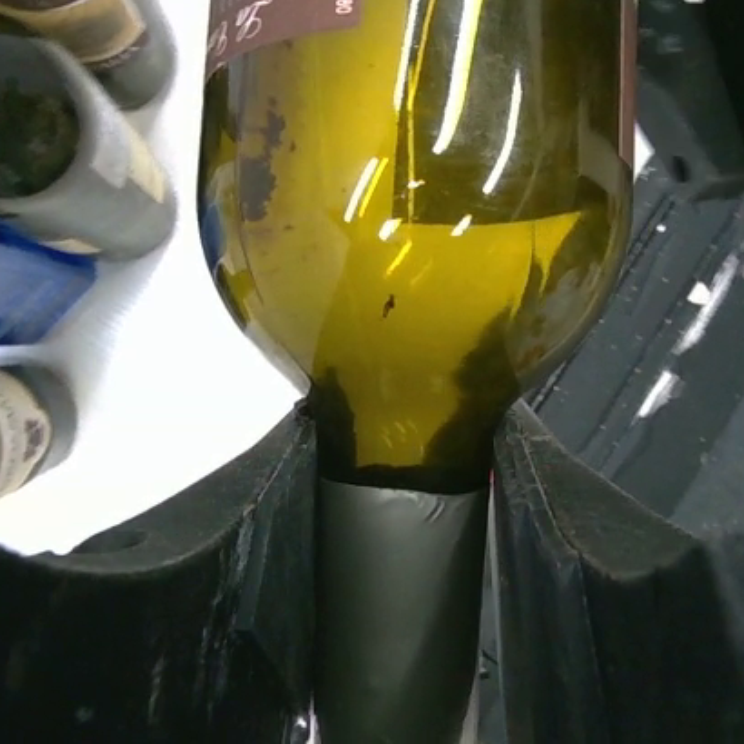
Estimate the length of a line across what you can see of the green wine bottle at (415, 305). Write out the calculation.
Physical size ≈ 6.2 cm
Endpoints: (224, 300), (598, 311)
Size in pixels = sqrt((598 - 224)^2 + (311 - 300)^2) = 374 px
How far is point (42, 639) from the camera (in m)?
0.042
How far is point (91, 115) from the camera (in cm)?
26.7
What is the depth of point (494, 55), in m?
0.098
